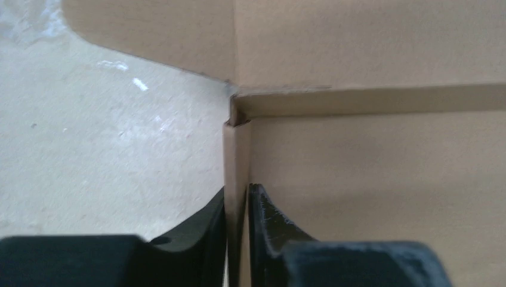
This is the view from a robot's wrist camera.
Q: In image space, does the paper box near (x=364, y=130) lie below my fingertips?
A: no
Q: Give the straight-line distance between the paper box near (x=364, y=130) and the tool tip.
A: 3.4 inches
